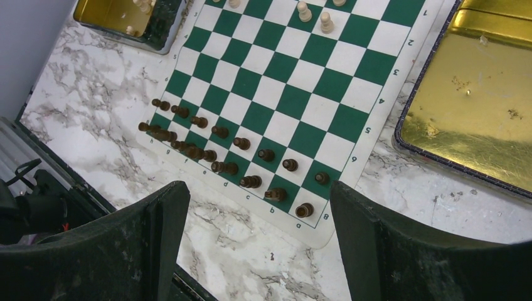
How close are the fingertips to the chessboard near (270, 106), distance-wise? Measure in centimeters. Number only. 22
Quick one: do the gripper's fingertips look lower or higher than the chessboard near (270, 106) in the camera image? lower
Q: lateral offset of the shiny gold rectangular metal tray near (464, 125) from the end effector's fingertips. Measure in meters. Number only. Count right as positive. +0.21
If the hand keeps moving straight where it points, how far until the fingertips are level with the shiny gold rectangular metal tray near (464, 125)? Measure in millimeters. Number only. 117
